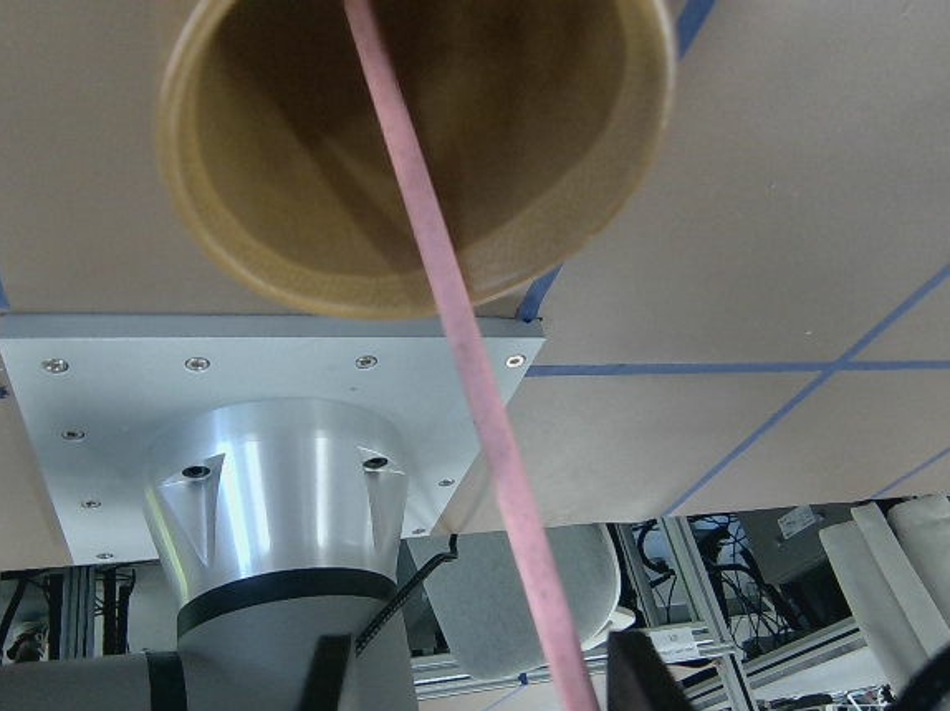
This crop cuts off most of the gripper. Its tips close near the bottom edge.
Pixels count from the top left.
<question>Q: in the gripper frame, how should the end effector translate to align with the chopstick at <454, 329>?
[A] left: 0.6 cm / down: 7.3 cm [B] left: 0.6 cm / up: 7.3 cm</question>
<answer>[B] left: 0.6 cm / up: 7.3 cm</answer>
